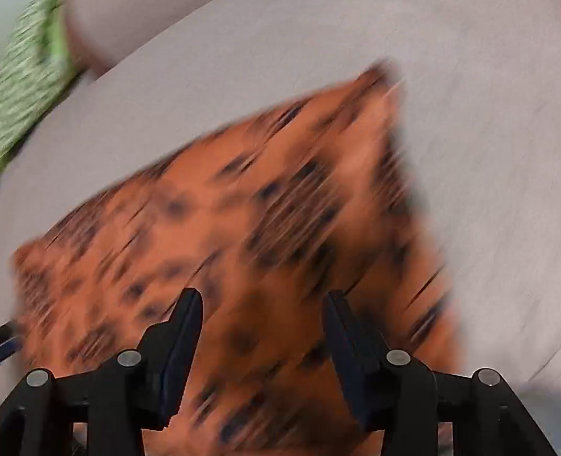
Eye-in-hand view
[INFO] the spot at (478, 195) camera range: 199 millimetres
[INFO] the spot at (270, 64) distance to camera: 352 millimetres
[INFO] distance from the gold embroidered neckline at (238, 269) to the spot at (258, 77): gold embroidered neckline not visible
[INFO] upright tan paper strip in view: 0
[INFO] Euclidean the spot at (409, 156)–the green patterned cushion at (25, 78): 838 millimetres
